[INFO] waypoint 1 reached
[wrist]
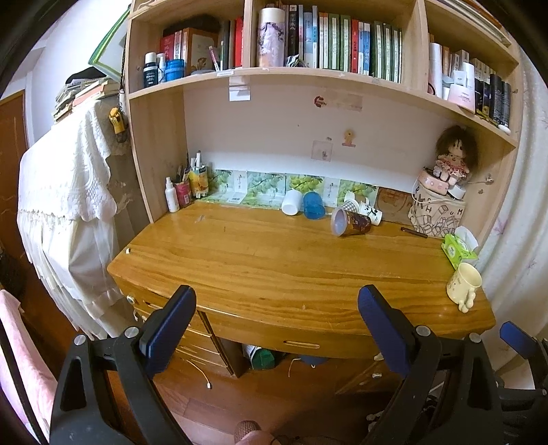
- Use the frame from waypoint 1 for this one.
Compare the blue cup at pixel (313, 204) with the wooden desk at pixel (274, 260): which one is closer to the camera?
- the wooden desk
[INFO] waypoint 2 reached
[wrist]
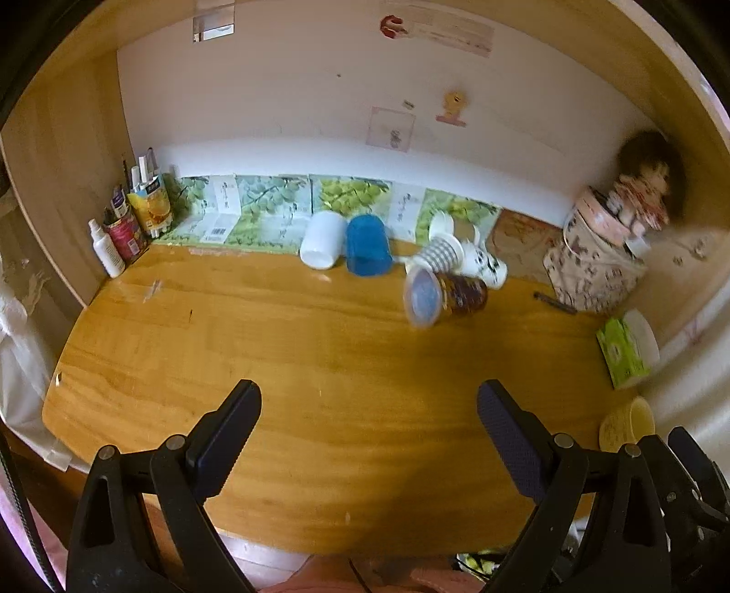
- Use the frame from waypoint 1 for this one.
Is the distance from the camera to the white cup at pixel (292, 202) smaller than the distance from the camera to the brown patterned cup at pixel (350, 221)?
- no
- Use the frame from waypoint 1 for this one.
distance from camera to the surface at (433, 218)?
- 0.592 meters
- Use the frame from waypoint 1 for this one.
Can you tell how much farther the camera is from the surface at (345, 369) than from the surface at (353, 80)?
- 0.551 meters
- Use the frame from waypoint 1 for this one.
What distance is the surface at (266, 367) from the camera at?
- 0.880 meters
